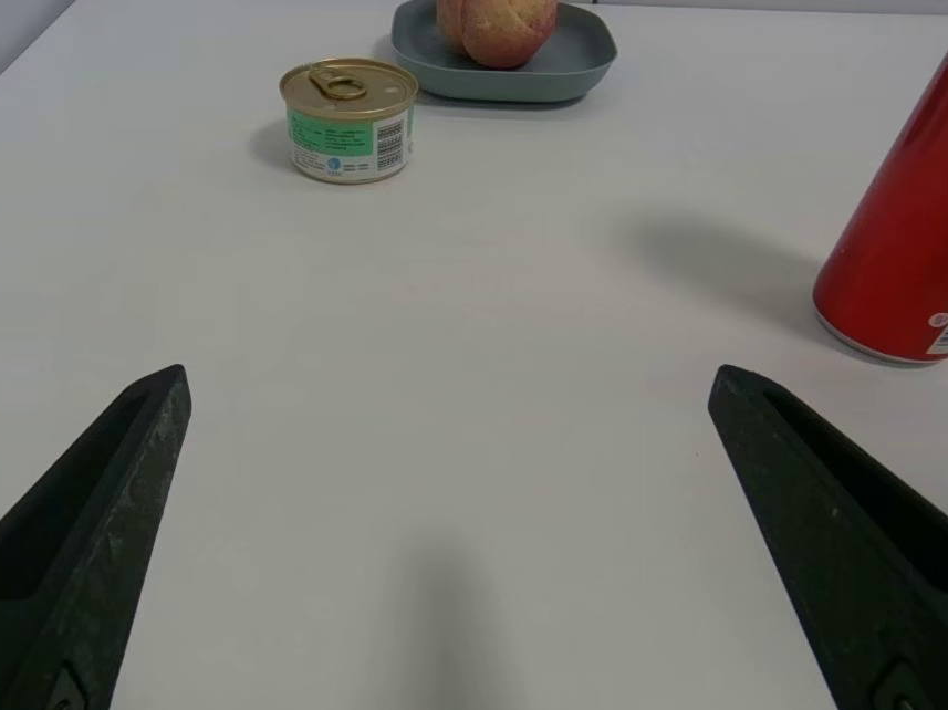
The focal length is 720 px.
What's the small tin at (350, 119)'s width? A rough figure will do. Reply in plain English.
I'd say 6 cm.
